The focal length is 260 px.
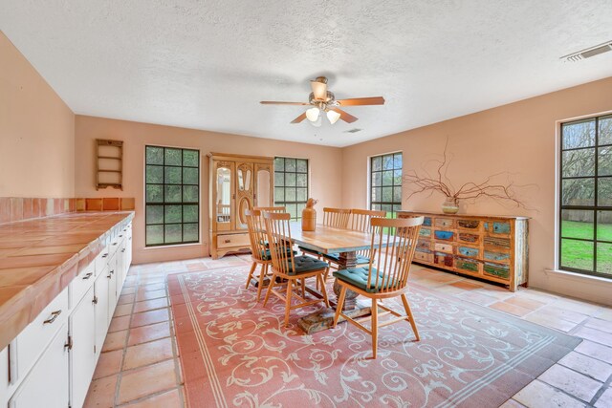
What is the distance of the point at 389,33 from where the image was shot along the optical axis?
2.05 m

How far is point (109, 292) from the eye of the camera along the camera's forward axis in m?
2.09

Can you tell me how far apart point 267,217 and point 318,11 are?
165 cm

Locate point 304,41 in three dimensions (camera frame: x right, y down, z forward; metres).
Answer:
(-0.01, -1.34, 2.14)

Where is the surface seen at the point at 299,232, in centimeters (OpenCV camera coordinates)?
(-7, 32, 289)

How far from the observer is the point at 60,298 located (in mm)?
1043

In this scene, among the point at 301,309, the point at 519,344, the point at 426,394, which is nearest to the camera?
the point at 426,394

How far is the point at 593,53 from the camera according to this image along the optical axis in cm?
232

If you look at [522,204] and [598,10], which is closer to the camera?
[598,10]

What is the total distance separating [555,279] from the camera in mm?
3172

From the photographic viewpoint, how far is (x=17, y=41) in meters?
2.15

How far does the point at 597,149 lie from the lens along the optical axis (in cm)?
296

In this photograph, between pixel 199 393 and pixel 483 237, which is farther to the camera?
pixel 483 237

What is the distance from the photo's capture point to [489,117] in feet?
12.4

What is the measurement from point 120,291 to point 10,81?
6.88ft

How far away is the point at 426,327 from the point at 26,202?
151 inches

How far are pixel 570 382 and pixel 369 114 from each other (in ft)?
11.5

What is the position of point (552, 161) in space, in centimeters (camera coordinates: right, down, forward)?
(303, -52, 319)

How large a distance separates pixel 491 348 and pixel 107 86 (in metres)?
4.59

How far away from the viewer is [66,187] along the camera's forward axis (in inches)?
142

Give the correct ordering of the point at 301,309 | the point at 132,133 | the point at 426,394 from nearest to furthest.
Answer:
the point at 426,394, the point at 301,309, the point at 132,133

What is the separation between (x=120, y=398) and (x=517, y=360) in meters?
2.61

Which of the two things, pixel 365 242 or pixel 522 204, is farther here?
pixel 522 204
